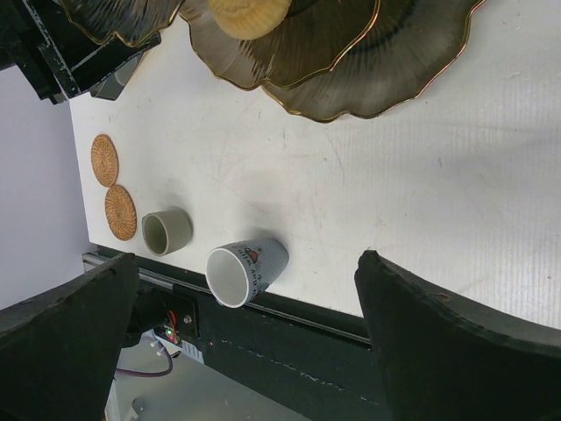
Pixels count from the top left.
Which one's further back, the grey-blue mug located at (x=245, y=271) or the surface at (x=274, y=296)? The surface at (x=274, y=296)
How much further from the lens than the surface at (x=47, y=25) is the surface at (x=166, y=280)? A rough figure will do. 43 cm
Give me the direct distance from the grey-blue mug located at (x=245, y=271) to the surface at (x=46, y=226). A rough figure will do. 62 cm
